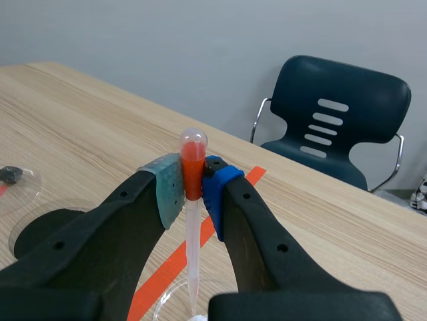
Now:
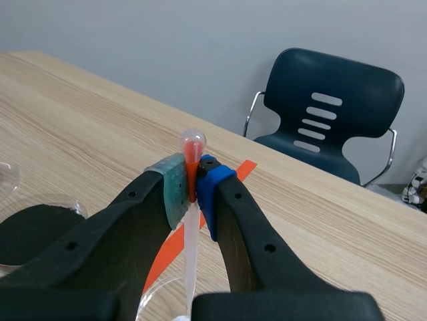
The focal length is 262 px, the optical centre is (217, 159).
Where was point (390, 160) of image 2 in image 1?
[397, 165]
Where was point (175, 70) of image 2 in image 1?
[183, 78]
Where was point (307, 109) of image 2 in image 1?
[314, 115]
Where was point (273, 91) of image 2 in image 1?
[280, 98]
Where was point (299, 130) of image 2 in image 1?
[306, 136]
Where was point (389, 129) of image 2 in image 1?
[396, 134]
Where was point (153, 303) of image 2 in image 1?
[170, 303]
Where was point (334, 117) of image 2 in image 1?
[340, 123]
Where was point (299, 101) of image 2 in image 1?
[305, 108]
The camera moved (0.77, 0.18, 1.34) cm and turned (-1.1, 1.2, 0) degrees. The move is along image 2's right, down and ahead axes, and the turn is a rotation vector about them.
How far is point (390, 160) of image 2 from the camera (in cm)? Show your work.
In image 1: (397, 165)
Lens distortion: small
With the camera's turn undone = (397, 165) rotated by (1.1, -1.2, 0) degrees = (389, 160)
Disparity in x = 389 - 390 = -1 px, too small to triangulate
Depth ~ 84.8 cm
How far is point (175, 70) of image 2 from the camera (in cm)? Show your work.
In image 1: (183, 78)
Lens distortion: small
With the camera's turn undone = (183, 78) rotated by (1.1, -1.2, 0) degrees = (177, 72)
Disparity in x = 177 - 175 = 2 px, too small to triangulate
Depth ~ 98.8 cm
